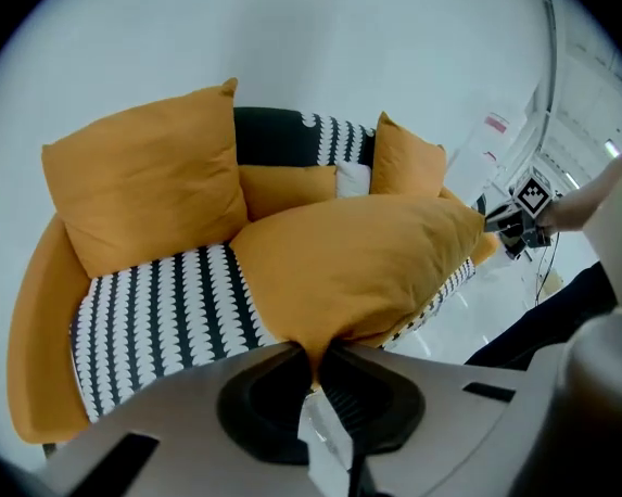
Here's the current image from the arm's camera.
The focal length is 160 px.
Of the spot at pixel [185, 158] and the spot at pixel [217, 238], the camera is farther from the spot at pixel [217, 238].
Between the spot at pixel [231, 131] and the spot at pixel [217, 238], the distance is 25.0 centimetres.
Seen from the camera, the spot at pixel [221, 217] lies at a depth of 35.3 centimetres.
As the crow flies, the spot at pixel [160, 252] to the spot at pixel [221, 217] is 18.3 centimetres.
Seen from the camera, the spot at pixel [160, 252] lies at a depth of 31.9 centimetres.
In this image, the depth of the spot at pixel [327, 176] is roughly 53.5 centimetres.
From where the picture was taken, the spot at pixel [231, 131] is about 29.6 centimetres away.
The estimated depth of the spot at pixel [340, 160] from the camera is 57.2 centimetres.
